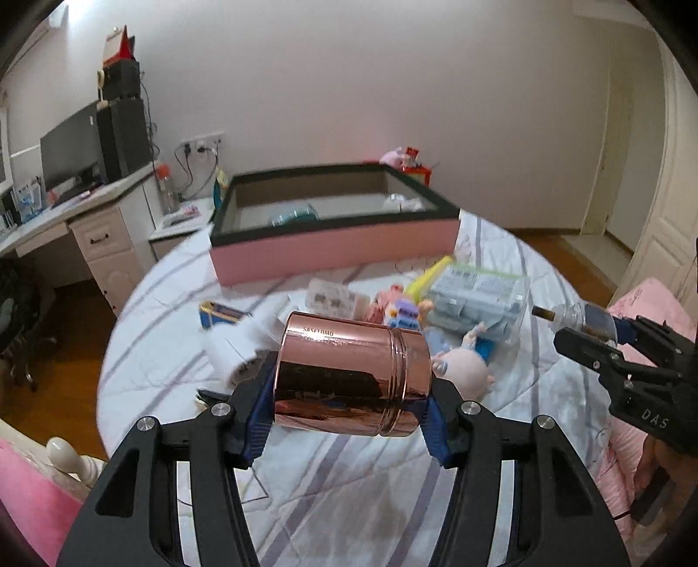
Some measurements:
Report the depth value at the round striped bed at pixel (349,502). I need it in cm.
Somewhere near 11.1 centimeters.

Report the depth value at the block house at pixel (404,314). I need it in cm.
Somewhere near 17.0 centimeters.

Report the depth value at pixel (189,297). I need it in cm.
Somewhere near 24.5 centimeters.

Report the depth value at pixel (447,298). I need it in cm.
Somewhere near 20.4 centimeters.

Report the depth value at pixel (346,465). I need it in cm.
Somewhere near 13.0 centimeters.

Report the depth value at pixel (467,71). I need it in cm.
Somewhere near 111.7 centimeters.

